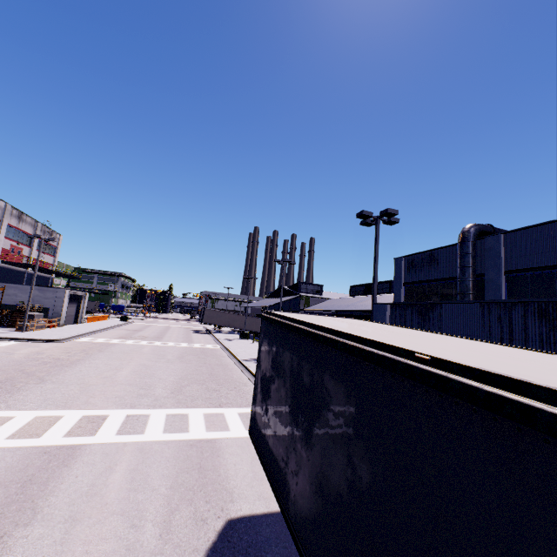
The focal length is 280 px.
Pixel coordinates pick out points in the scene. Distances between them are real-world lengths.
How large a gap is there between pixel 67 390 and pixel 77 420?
402 cm

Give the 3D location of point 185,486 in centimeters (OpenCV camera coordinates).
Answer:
(-219, 491, 659)

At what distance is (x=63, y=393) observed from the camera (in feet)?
39.7

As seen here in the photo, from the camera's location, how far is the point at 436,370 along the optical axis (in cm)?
202

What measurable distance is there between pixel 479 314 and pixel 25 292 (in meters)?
46.2

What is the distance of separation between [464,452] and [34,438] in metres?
11.1

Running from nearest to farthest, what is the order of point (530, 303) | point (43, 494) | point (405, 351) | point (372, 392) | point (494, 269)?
point (405, 351) < point (372, 392) < point (43, 494) < point (530, 303) < point (494, 269)

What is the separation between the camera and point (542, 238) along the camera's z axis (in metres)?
14.8

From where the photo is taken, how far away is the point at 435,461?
6.26ft

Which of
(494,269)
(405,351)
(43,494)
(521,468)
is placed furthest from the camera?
(494,269)

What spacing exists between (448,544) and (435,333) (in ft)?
12.7

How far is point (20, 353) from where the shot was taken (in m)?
19.3

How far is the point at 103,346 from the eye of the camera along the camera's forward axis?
25328mm

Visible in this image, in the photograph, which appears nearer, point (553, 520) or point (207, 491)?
point (553, 520)

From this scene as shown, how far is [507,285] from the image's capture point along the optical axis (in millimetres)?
16188

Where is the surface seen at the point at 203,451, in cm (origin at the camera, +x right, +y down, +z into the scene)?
(-224, 514, 828)

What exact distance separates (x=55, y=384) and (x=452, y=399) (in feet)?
55.8

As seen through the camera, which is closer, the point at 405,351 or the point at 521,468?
the point at 521,468

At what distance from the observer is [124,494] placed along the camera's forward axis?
610 centimetres

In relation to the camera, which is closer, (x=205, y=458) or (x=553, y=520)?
(x=553, y=520)

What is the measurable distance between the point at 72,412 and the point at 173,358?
12.8m

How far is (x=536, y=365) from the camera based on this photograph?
2.33 m

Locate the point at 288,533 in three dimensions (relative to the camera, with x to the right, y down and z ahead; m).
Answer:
(0.19, 4.97, 5.42)
